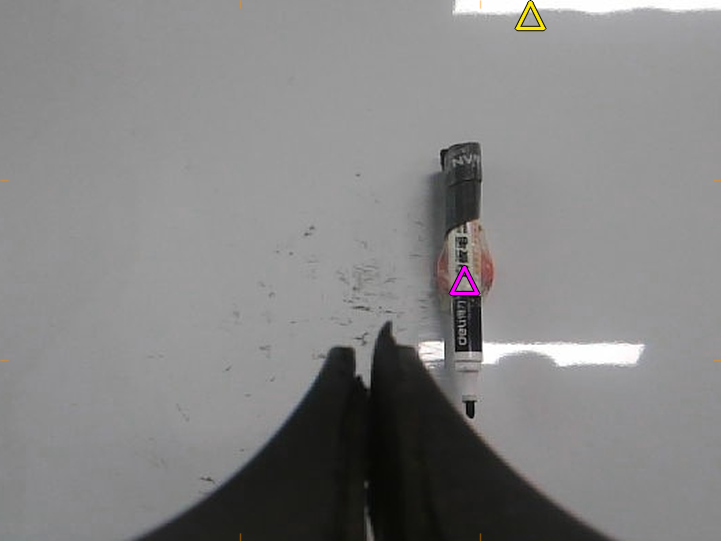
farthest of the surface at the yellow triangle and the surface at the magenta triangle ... The surface at the yellow triangle.
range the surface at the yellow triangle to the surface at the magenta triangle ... 163 millimetres.
